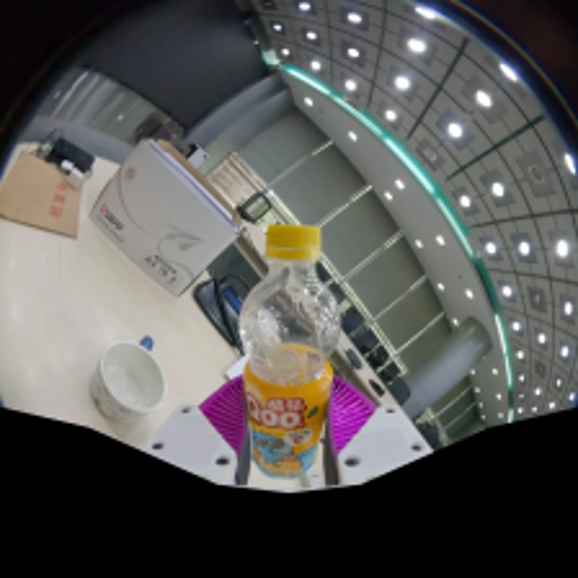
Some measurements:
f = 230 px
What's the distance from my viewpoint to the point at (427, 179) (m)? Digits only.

2.63

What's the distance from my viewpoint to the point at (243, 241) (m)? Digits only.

1.70

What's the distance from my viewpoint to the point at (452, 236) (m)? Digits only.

2.90

